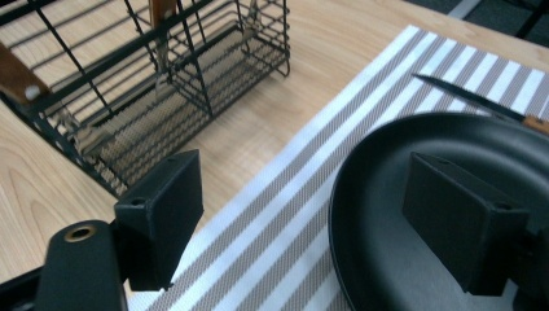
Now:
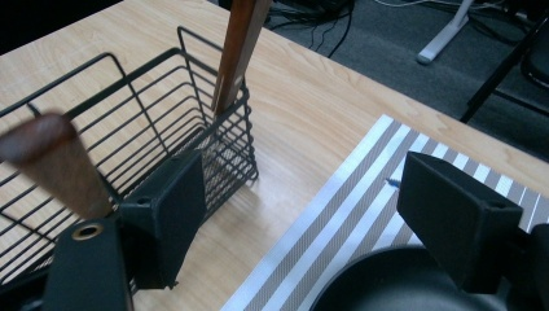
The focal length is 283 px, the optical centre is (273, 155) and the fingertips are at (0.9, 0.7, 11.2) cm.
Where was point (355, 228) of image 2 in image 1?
[385, 111]
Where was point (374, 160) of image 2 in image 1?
[401, 60]
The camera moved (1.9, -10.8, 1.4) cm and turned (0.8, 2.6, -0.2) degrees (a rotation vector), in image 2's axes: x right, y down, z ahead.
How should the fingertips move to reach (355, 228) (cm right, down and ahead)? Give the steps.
Same point in image 1: (385, 111)
Lens distortion: small
With the camera's turn undone = (385, 111) rotated by (-0.8, -2.6, 0.2) degrees = (370, 116)
Disparity in y = 116 - 228 = -112 px
Pixels from centre = 116 - 155 = -39 px
Depth = (focal length × move down - pixels from centre × move ahead) / disparity = (283 × (-10.8) - (-39) × 1.4) / (-112) = (-3056.4 - (-54.6)) / (-112) = -3001.8 / (-112) = 26.8 cm
Right of the camera = (x - centre x) × depth / focal length = (355 - 273) × 26.8 / 283 = 7.8 cm
Down from the camera = (y - centre y) × depth / focal length = (228 - 155) × 26.8 / 283 = 6.9 cm
Offset = (right, down, depth) - fingertips = (7.8, 6.9, 26.8) - (0.9, 0.7, 11.2) = (6.9, 6.2, 15.6) cm
Between the fingers? no
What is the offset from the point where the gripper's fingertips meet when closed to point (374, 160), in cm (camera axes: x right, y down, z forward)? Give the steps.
Same point in image 1: (401, 60)
Lens distortion: small
With the camera's turn undone = (401, 60) rotated by (-0.8, -2.6, 0.2) degrees = (386, 67)
Disparity in y = 67 - 160 = -93 px
Pixels from centre = 67 - 155 = -88 px
Depth = (focal length × move down - pixels from centre × move ahead) / disparity = (283 × (-10.8) - (-88) × 1.4) / (-93) = (-3056.4 - (-123.2)) / (-93) = -2933.2 / (-93) = 31.5 cm
Right of the camera = (x - centre x) × depth / focal length = (374 - 273) × 31.5 / 283 = 11.2 cm
Down from the camera = (y - centre y) × depth / focal length = (160 - 155) × 31.5 / 283 = 0.6 cm
Offset = (right, down, depth) - fingertips = (11.2, 0.6, 31.5) - (0.9, 0.7, 11.2) = (10.3, -0.1, 20.3) cm
Between the fingers? no
